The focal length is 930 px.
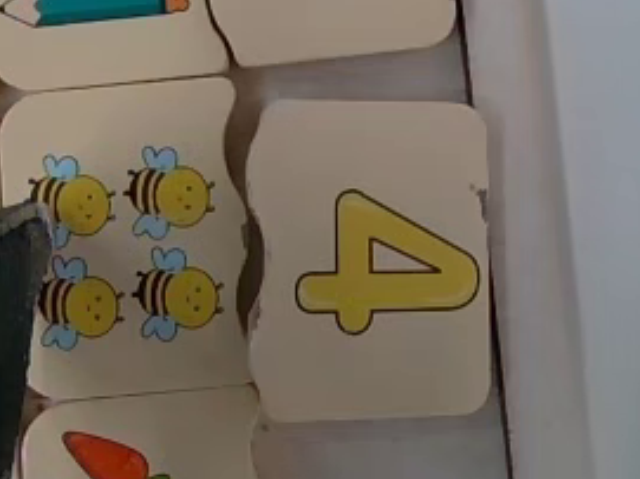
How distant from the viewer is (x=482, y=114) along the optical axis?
0.352 feet

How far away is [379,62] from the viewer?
10.5cm

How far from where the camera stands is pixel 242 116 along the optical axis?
0.10 metres

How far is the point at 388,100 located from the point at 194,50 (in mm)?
23

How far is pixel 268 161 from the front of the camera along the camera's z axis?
0.10 meters

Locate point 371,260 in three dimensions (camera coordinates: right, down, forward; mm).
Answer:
(6, 2, 106)

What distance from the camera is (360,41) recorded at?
0.343 ft

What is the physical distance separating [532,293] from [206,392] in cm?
3.9

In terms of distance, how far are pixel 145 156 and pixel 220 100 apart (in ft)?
0.04

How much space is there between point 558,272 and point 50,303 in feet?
0.19

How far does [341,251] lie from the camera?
10.6cm

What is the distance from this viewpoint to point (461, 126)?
106 mm

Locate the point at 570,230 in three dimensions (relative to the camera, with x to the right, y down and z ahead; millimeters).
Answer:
(29, -1, 109)

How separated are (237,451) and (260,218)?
0.03 metres

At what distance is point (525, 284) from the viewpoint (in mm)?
109

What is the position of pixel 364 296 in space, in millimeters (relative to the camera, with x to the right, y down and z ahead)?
(5, 6, 106)

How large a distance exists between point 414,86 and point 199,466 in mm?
50

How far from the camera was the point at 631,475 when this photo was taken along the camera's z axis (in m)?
0.11
